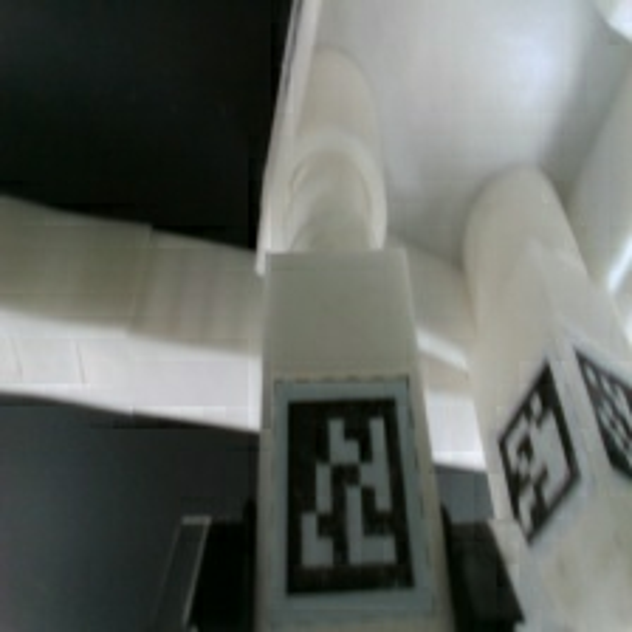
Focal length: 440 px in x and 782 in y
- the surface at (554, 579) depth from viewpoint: 10.2 centimeters
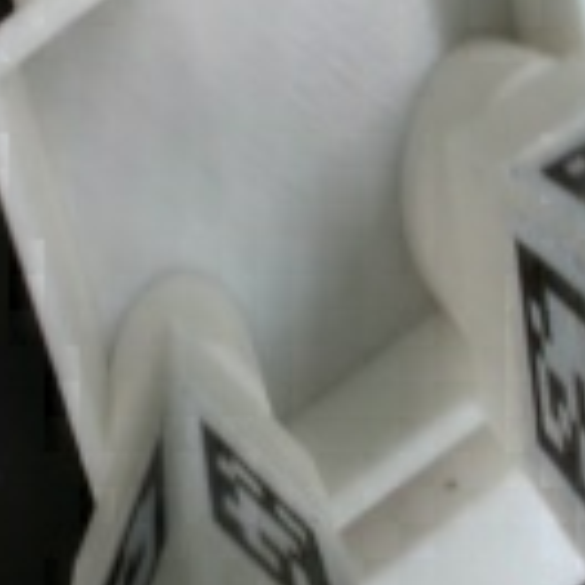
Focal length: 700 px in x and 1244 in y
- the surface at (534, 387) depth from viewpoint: 11.4 centimeters
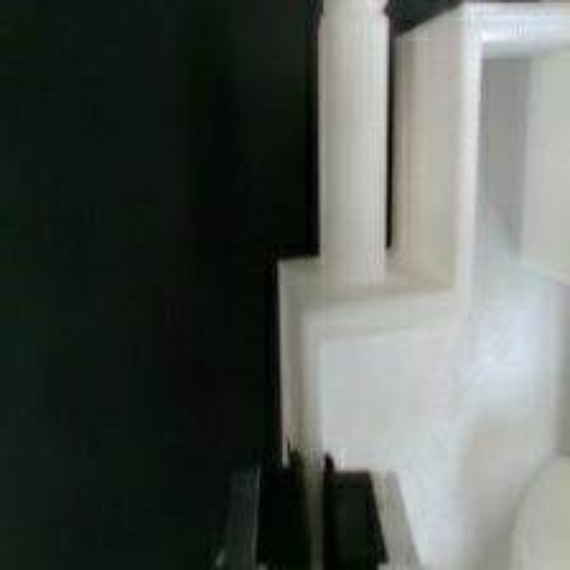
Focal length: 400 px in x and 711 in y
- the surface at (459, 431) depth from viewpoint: 15.0 centimeters
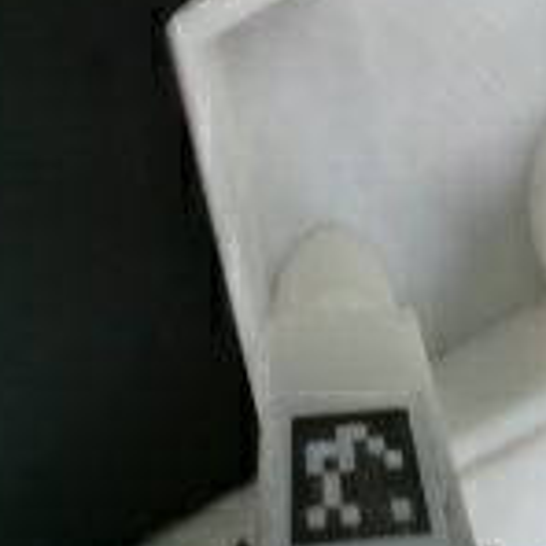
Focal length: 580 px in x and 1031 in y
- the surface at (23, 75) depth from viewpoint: 14.4 centimeters
